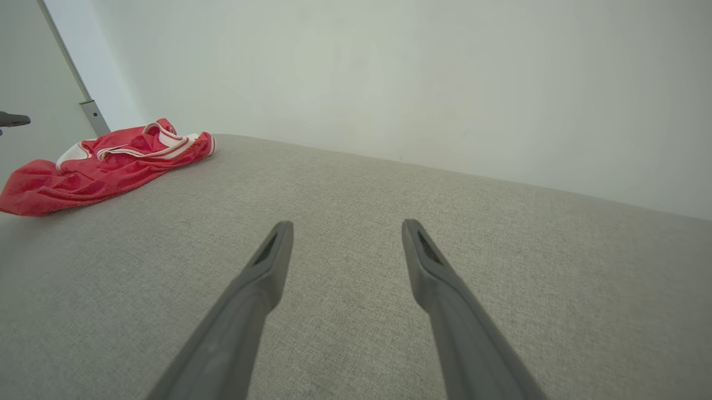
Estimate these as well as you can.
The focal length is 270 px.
1. Is the surface at (x=621, y=344) nearer the camera than the surface at (x=604, y=116) is?
(A) No
(B) Yes
B
2. Is the surface at (x=451, y=81) nearer the camera than the surface at (x=274, y=129) is?
(A) Yes
(B) No
A
3. Is the surface at (x=176, y=179) nearer the camera than the surface at (x=454, y=249) is?
(A) No
(B) Yes
A
4. The surface at (x=176, y=179) from the surface at (x=451, y=81), distance?
(A) 33.0 cm
(B) 47.4 cm
(C) 23.0 cm
(D) 68.0 cm
B
5. What is the distance between the camera and the surface at (x=557, y=125)?
(A) 83.6 cm
(B) 43.8 cm
(C) 159.6 cm
(D) 22.9 cm
B
6. Next, the distance between the surface at (x=557, y=125) and the surface at (x=604, y=116).
(A) 6.2 cm
(B) 10.0 cm
(C) 16.0 cm
A
7. What's the spatial distance between the surface at (x=454, y=249) and the surface at (x=621, y=344)?
(A) 7.7 cm
(B) 12.2 cm
(C) 19.5 cm
(D) 31.1 cm
B
